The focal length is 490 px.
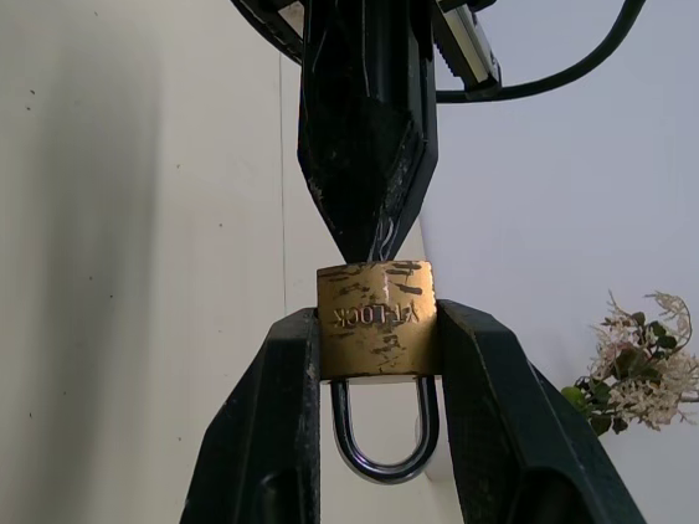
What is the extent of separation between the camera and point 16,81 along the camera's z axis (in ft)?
0.687

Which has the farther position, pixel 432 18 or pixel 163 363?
pixel 163 363

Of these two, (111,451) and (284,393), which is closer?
(284,393)

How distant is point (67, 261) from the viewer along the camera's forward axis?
20.4cm

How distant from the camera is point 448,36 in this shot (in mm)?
142

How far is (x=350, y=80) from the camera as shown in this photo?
11.0 centimetres

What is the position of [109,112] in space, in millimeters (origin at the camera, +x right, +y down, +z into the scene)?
(-127, -79, 254)

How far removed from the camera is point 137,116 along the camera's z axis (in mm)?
272

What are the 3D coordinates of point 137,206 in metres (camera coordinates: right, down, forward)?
(-0.111, -0.029, 0.252)

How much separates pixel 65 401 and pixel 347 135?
156mm

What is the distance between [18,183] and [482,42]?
0.184 metres

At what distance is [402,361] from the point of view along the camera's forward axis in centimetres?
9.3

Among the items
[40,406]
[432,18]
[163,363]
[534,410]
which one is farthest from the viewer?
[163,363]

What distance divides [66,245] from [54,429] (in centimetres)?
7.7

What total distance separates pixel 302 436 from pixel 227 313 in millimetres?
236

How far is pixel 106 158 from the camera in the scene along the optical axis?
0.243 metres

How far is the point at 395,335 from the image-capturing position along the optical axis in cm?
9.4

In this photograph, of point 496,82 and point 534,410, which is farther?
point 496,82

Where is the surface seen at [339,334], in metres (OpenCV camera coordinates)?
(-0.002, 0.014, 0.095)

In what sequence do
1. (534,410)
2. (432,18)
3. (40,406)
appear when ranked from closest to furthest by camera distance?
(534,410), (432,18), (40,406)

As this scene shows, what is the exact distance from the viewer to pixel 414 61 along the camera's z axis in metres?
0.115

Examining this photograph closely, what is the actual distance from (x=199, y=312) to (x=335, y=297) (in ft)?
0.624
